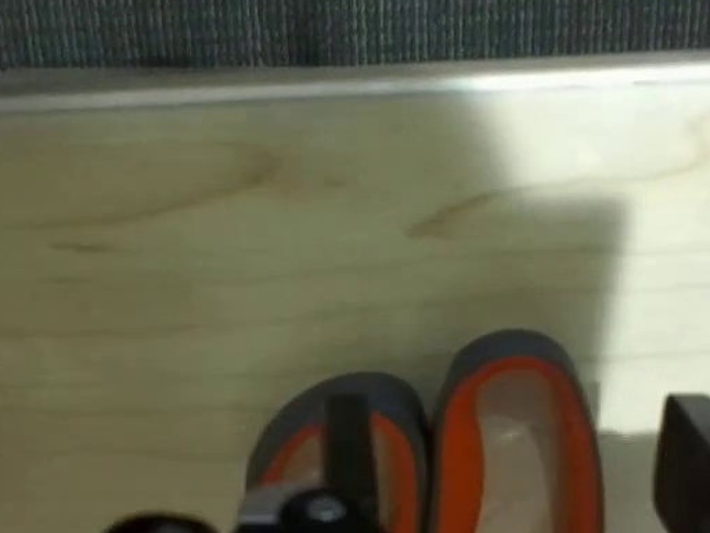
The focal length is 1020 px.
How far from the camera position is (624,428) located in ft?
0.700

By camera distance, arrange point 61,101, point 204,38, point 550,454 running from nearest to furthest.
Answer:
point 61,101 < point 550,454 < point 204,38

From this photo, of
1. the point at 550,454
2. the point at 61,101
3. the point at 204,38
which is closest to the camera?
the point at 61,101

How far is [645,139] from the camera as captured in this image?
195 millimetres

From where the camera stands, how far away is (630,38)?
3.309ft

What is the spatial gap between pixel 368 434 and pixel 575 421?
75mm

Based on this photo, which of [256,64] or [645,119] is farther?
[256,64]

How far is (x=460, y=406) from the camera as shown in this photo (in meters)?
0.202

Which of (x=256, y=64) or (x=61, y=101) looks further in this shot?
(x=256, y=64)

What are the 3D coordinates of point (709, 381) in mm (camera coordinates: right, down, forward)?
(73, 24, 210)

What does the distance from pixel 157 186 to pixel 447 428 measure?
74 millimetres

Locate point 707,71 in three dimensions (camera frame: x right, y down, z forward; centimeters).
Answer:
(6.5, -3.6, 19.2)

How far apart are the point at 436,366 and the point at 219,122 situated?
0.065 metres

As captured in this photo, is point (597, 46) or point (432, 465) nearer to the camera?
point (432, 465)

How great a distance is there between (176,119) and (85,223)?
0.027 metres

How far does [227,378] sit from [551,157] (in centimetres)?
7.8

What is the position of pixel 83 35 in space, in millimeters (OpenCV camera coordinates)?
(-255, -216, 977)

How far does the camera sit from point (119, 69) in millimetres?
990

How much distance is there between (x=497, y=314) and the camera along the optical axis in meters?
0.205

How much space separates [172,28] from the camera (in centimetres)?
98.1

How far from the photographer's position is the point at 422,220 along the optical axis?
0.199 meters

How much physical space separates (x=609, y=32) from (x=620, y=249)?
0.856m

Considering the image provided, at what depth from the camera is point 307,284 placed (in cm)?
20.2
